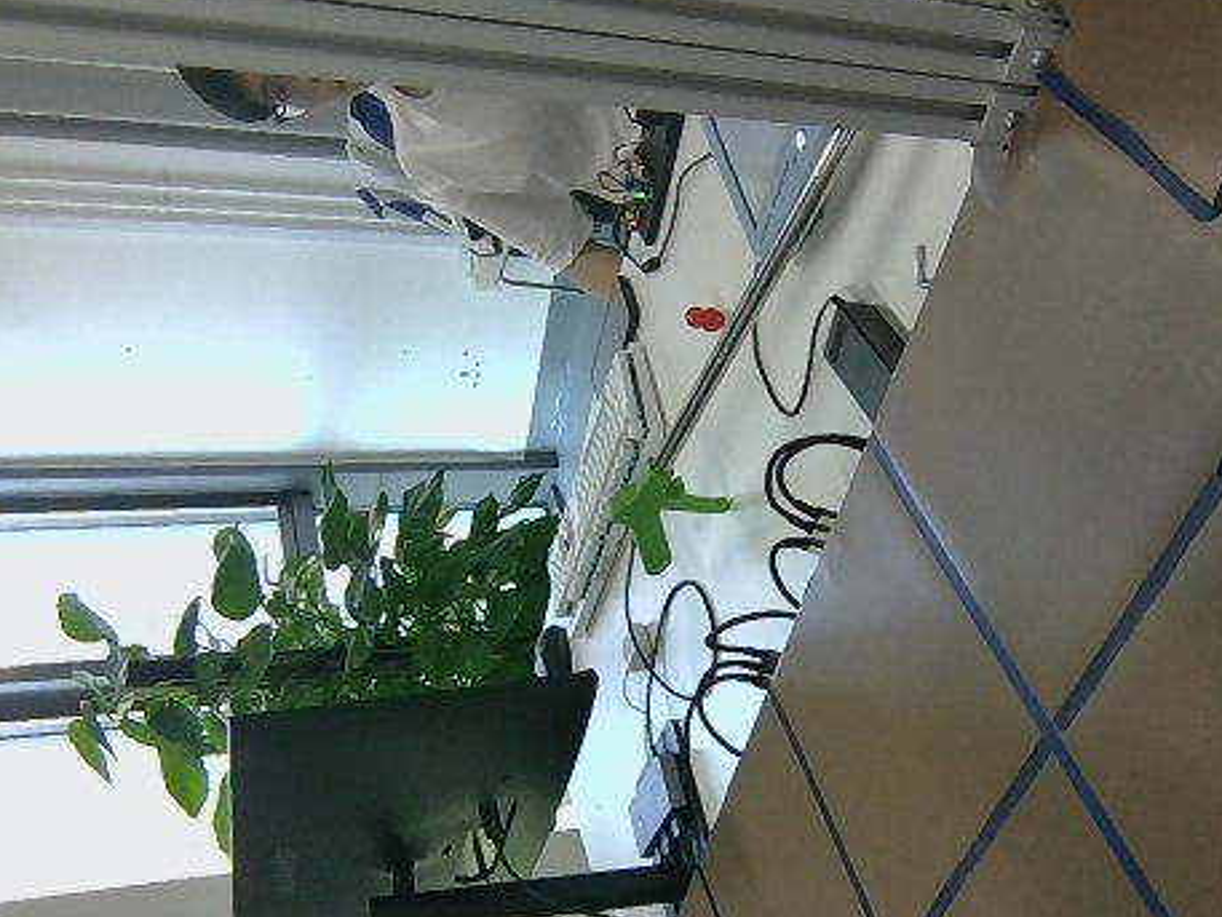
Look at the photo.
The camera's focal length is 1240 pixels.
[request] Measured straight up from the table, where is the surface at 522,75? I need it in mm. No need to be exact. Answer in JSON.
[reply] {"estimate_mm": 256}
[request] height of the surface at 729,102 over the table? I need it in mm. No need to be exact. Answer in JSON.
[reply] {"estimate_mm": 163}
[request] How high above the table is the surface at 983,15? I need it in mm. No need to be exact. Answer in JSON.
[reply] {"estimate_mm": 50}
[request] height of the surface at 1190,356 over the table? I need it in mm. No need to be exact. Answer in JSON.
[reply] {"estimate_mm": 0}
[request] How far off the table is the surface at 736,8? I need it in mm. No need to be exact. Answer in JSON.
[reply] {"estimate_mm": 169}
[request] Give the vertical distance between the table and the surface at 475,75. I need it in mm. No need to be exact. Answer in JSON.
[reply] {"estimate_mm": 275}
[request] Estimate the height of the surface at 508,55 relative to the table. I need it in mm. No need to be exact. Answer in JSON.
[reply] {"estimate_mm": 262}
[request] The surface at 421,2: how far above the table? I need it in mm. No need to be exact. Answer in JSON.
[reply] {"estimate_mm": 298}
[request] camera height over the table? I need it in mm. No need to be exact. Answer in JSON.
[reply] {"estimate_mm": 388}
